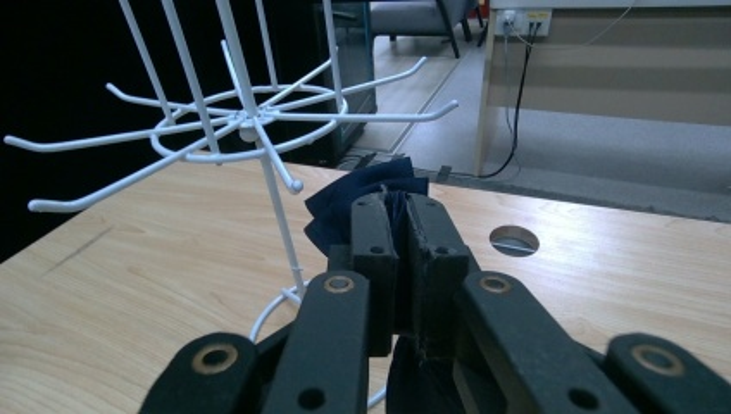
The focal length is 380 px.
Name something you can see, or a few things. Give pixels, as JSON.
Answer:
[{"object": "dark bow tie", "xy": [337, 204]}]

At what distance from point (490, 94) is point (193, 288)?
1331 millimetres

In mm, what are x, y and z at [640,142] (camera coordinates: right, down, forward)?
(1311, -306, 1767)

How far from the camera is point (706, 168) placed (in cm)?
155.4

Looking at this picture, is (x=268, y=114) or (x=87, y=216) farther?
(x=87, y=216)

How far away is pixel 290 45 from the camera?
53.45 inches

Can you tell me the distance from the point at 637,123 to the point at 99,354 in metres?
2.350

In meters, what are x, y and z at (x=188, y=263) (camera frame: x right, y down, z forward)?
(-0.193, 0.062, 0.410)

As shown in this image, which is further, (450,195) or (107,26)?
(107,26)

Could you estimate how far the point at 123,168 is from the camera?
1.251 m

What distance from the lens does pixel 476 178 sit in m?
1.653

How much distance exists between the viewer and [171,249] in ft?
1.417

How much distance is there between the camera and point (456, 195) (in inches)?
18.40

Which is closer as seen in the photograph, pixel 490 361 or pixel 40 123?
pixel 490 361

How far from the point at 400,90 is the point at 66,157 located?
196.9cm

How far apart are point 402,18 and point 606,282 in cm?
283.8

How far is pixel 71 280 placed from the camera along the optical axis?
0.405 metres

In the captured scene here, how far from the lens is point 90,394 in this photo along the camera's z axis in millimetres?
297
